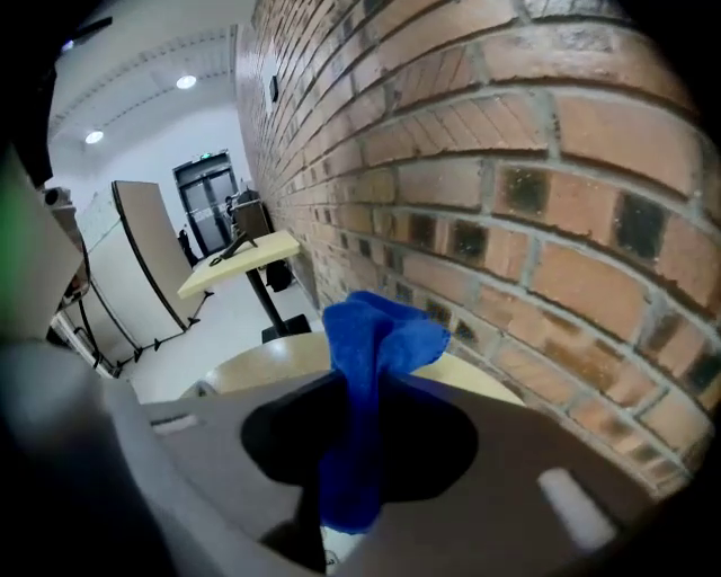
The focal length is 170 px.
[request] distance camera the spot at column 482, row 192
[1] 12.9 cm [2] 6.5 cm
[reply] [1] 12.9 cm
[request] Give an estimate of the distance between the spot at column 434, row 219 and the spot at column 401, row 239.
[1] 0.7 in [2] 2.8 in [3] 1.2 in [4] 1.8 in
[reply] [2] 2.8 in
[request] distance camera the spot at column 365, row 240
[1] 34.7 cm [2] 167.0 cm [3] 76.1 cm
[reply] [1] 34.7 cm
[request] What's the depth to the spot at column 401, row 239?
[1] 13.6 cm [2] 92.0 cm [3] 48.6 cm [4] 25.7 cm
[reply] [4] 25.7 cm
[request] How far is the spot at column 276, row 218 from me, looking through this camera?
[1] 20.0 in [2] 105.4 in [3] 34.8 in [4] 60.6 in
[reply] [4] 60.6 in
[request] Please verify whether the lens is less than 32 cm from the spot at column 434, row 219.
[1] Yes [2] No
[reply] [1] Yes
